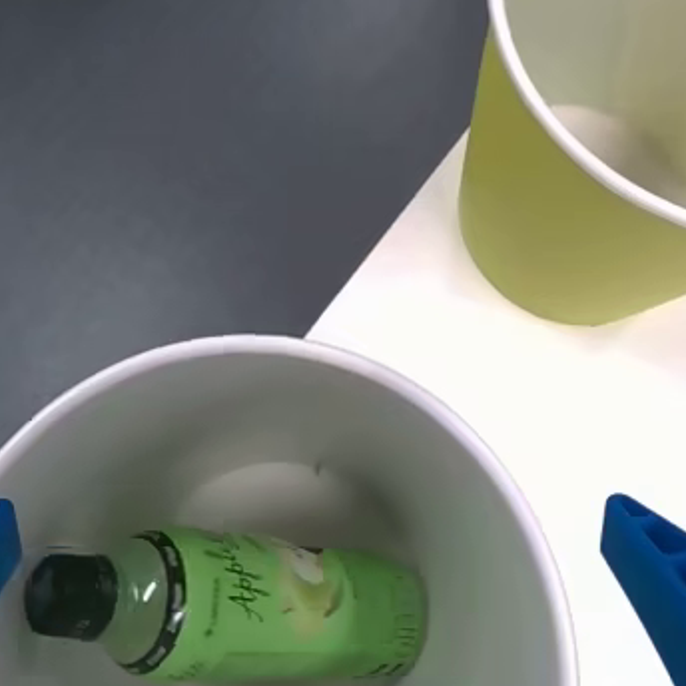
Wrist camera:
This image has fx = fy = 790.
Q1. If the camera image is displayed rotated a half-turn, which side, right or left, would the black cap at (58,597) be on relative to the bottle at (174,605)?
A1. right

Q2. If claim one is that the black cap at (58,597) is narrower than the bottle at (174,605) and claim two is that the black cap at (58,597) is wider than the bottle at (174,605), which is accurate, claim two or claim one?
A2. claim one

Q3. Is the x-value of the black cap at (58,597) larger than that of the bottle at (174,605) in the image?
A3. no

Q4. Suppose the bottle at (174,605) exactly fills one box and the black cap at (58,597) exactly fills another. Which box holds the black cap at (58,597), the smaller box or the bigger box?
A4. the smaller box

